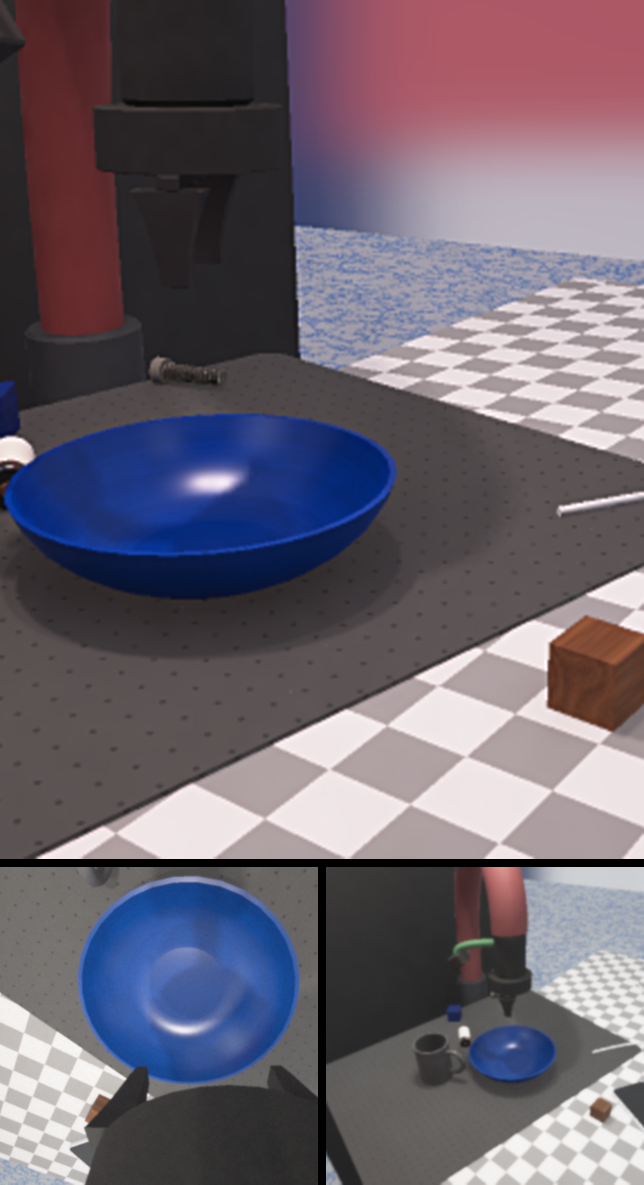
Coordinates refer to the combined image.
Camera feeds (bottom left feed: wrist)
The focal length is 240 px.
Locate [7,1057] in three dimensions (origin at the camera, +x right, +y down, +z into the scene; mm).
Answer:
(-193, 41, 324)

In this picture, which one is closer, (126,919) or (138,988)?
(126,919)

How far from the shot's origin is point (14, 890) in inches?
8.68

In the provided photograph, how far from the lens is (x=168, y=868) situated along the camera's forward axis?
0.640ft

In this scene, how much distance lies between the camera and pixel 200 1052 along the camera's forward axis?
256 millimetres

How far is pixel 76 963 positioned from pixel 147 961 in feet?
0.236

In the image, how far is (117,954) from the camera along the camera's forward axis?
0.218 metres

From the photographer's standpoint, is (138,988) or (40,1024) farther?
(40,1024)

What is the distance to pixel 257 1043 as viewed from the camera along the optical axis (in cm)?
22.6

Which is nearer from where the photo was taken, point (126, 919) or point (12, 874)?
point (126, 919)

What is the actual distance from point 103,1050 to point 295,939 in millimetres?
231

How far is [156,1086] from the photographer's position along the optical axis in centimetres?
31.3

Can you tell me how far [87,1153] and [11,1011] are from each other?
25.0 centimetres

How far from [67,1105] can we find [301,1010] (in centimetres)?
32.4

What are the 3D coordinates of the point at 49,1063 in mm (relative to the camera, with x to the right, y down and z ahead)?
(-139, 48, 320)

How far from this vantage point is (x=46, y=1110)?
0.367m

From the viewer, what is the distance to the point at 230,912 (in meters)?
0.183
